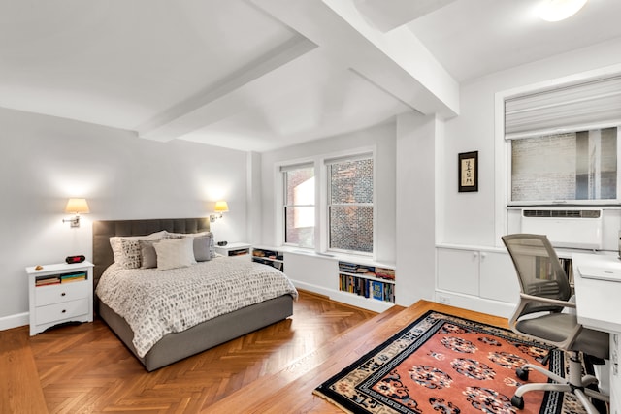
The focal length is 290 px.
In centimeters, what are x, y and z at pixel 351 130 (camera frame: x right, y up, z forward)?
(61, 114, 429)

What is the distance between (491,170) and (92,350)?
14.0 ft

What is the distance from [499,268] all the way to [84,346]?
4088 mm

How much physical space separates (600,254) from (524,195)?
73 cm

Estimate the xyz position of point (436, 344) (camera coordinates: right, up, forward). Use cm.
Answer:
(104, -114, 239)

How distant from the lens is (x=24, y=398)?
202 centimetres

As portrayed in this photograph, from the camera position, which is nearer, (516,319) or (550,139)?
(516,319)

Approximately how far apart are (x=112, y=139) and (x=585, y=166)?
17.5ft

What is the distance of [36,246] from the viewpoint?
338 centimetres

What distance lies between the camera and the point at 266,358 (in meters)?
2.61

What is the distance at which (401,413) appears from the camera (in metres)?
1.60

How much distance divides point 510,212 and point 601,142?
884mm

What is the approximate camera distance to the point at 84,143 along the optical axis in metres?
3.73

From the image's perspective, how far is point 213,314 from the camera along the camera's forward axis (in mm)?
2762

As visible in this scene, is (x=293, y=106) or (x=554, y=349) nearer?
(x=554, y=349)

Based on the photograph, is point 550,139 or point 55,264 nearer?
point 550,139

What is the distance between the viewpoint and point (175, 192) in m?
4.54

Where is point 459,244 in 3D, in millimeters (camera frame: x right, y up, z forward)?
(1639, -417, 3186)

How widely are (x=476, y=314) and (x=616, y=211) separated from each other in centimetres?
145

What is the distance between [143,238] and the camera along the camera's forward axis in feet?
12.6

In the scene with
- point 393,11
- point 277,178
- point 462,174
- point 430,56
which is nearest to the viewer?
point 393,11

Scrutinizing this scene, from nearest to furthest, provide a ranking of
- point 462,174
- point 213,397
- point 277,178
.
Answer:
point 213,397 → point 462,174 → point 277,178

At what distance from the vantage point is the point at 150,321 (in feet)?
7.77
